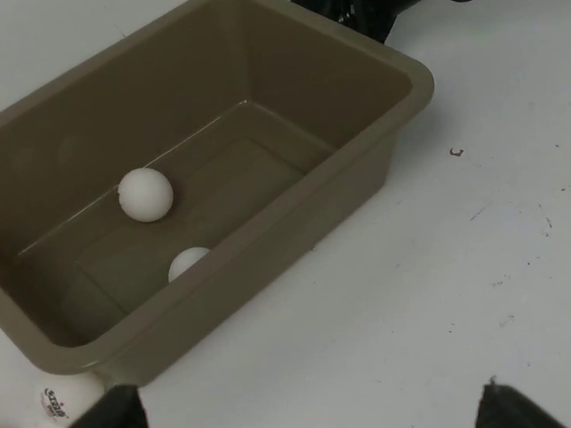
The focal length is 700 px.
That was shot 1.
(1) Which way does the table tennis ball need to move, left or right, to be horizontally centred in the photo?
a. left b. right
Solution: b.
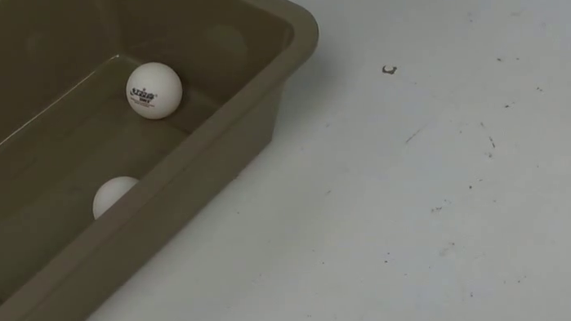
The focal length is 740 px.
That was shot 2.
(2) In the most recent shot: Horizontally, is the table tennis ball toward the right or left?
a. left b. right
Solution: a.
